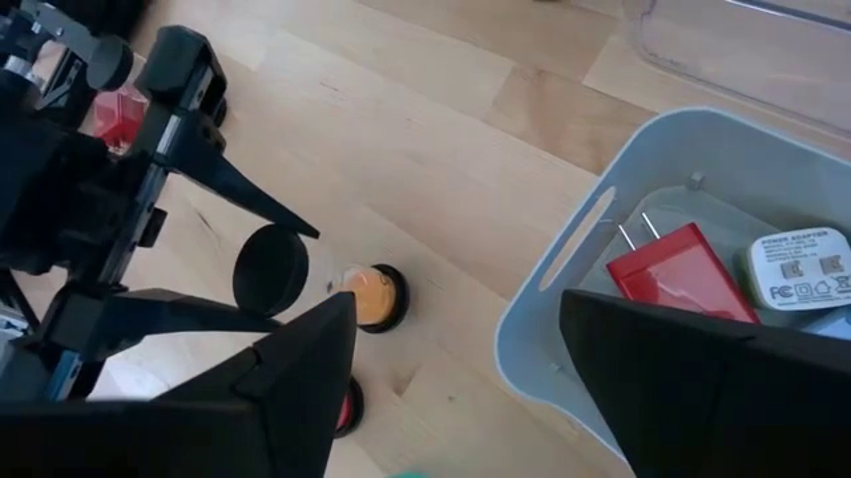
Suppose a sheet of paper hides the photo's left half. Would most of the white adapter be hidden?
1. yes
2. no
2
Someone facing the camera is told to glance toward the red plug block @ [678, 271]. With 12 o'clock straight ahead, should they glance nearer 3 o'clock or 9 o'clock?
1. 9 o'clock
2. 3 o'clock
1
To fix the centring error on the white adapter, should the camera be rotated left or right?
1. left
2. right
2
Drag the red plug block @ [678, 271] horizontally toward the nearest side edge of the frame. Which of its sides is at the front, left or right?
1. left
2. right
2
